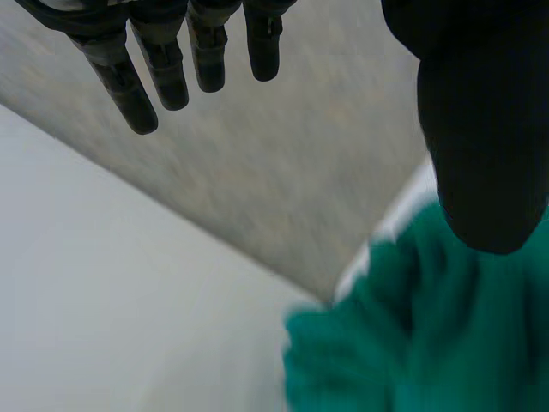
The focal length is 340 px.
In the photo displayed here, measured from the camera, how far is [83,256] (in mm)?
412

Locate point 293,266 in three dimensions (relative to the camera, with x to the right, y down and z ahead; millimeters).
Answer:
(29, 90, 526)

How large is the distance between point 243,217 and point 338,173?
0.157 meters

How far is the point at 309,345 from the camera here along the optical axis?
24.5 cm

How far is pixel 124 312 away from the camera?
0.399m

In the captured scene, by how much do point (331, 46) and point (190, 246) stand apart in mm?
337

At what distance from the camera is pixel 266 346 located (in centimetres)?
43.2

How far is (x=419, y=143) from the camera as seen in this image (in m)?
0.483

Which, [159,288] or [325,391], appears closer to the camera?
[325,391]

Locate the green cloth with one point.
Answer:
(428, 343)

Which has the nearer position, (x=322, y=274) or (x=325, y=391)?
(x=325, y=391)

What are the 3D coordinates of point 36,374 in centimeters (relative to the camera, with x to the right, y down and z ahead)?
(-24.3, 16.9, 34.0)

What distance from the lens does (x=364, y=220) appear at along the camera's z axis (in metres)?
0.508

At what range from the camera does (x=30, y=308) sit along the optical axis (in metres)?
0.367

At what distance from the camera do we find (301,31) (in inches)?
18.00

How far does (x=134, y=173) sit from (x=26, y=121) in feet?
0.540

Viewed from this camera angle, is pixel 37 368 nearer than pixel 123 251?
Yes

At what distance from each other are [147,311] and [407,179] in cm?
39.7
